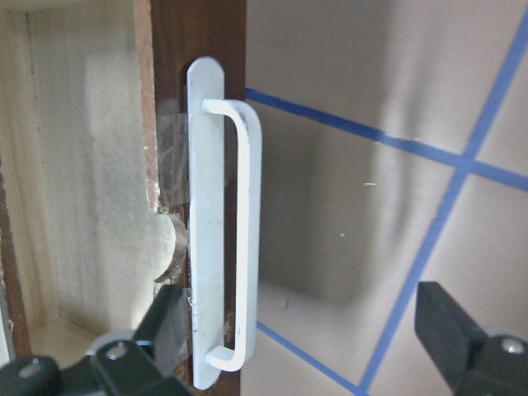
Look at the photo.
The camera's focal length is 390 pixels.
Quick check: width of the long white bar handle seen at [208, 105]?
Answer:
Around 1.4 inches, I'd say.
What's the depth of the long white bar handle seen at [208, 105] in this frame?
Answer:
The depth is 7.4 inches.
